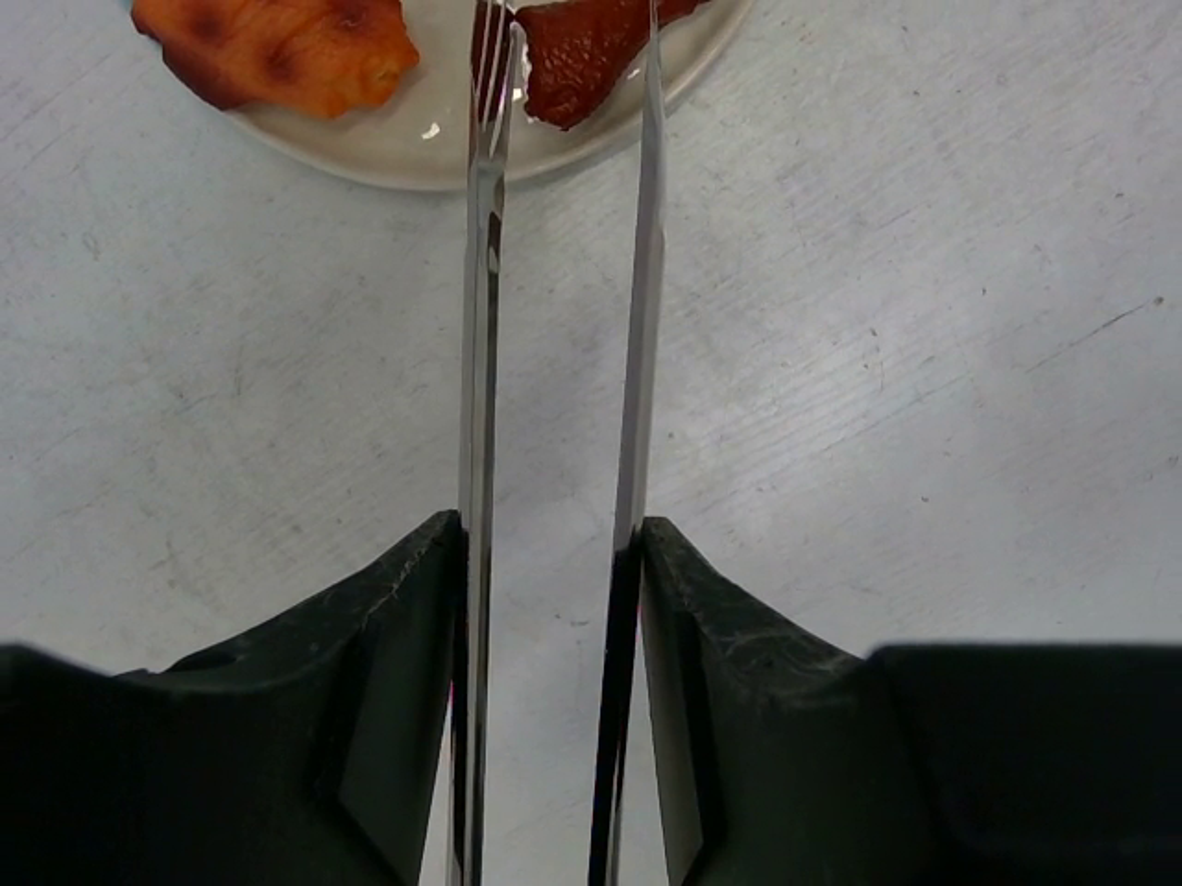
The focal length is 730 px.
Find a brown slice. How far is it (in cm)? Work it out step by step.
Pixel: (314, 56)
Edge pixels: (165, 59), (418, 59)
Size in pixels = 418 - 165 = 253 px
True size ≈ 6.9 cm
Distance from the camera = focal length × true size / size in pixels = 730 × 6.9 / 253 = 19.9 cm
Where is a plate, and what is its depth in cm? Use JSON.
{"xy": [409, 146], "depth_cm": 21.3}
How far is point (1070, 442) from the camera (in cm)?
23.2
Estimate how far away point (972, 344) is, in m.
0.226
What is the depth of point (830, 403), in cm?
23.3
